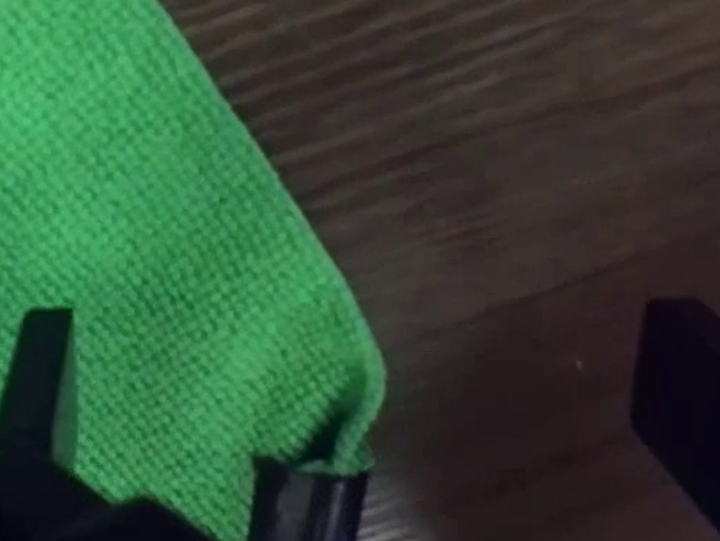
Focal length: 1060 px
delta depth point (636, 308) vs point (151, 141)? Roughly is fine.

Something like 36 millimeters.

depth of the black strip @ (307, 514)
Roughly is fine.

Depth: 187 millimeters.

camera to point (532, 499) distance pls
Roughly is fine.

213 millimeters from the camera.

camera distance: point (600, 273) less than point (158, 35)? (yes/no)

no

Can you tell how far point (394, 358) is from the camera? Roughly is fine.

195 millimeters.

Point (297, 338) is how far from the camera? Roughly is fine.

The camera is 186 millimeters from point (297, 338).

